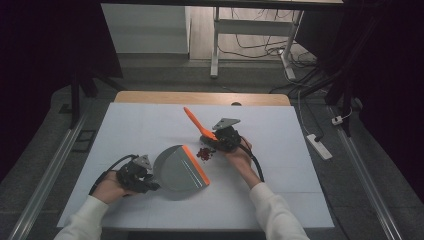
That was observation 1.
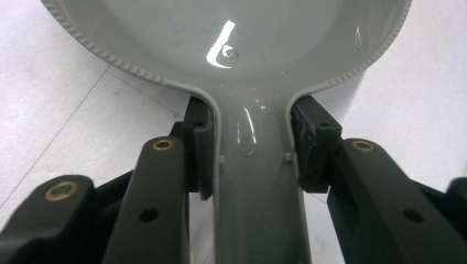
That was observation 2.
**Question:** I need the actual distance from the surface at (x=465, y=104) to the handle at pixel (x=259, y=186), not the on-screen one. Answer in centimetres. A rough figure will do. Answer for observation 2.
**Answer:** 15

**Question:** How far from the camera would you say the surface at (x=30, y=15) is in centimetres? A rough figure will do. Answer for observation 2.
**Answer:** 12

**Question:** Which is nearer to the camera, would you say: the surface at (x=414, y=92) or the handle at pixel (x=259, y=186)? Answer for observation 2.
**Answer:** handle at pixel (x=259, y=186)

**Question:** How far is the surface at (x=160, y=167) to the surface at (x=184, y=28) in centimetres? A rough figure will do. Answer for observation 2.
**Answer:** 7

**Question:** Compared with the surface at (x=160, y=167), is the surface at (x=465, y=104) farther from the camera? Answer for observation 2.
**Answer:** yes

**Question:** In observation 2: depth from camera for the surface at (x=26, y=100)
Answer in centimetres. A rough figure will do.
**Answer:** 11

